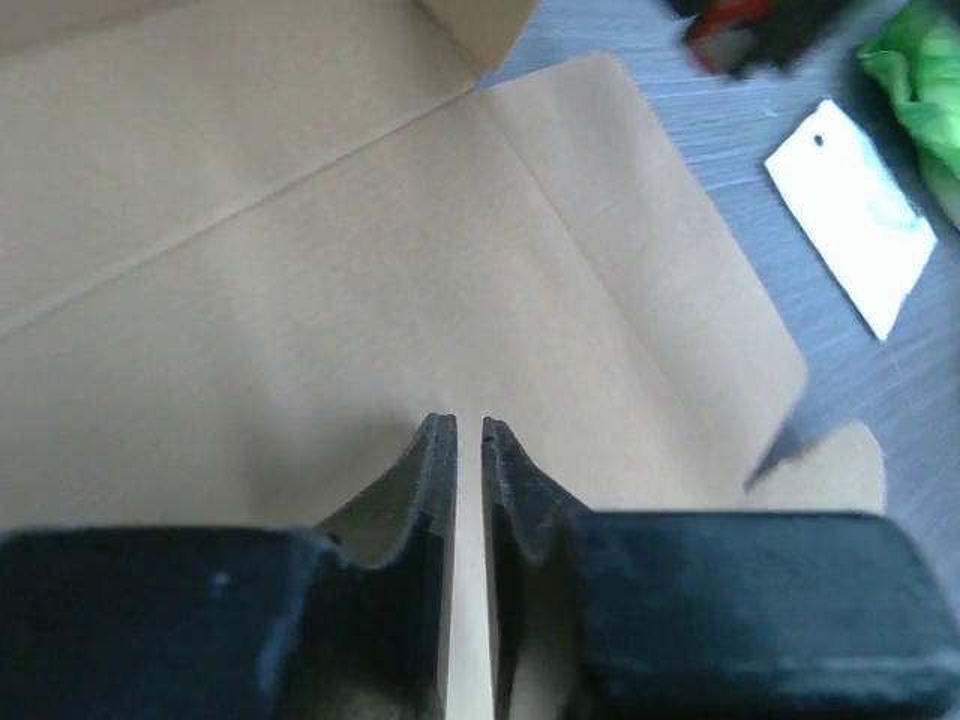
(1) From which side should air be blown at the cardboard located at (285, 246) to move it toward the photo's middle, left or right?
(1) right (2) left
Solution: 2
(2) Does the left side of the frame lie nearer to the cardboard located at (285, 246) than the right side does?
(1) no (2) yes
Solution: 2
